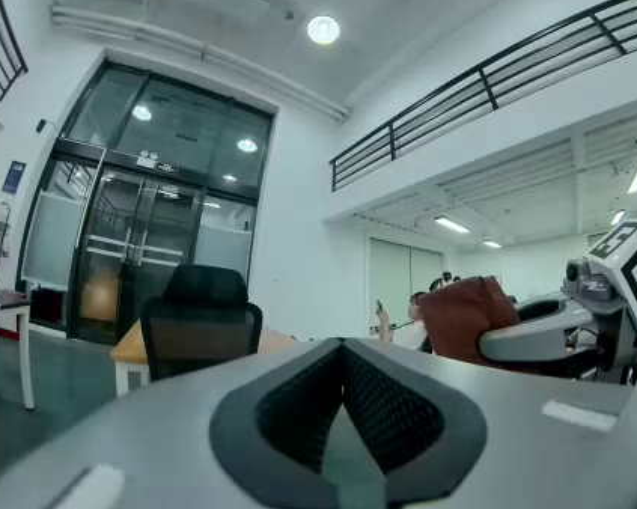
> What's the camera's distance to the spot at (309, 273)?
about 13.0 feet
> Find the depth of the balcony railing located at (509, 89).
about 5.0 feet
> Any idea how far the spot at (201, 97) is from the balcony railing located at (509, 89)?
about 15.7 feet
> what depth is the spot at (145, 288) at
about 9.3 feet
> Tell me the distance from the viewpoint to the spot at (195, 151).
about 11.0 feet
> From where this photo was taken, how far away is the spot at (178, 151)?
about 10.5 feet
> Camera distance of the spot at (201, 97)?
about 11.2 feet
